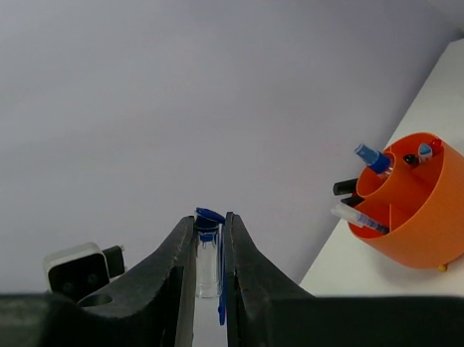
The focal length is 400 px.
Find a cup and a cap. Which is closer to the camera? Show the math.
Cup: at (433, 222), depth ≈ 39.5 cm
Cap: at (210, 217), depth ≈ 15.2 cm
Comparison: 15.2 < 39.5
Closer: cap
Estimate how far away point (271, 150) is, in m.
0.707
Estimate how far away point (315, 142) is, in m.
0.719
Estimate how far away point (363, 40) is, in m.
0.717
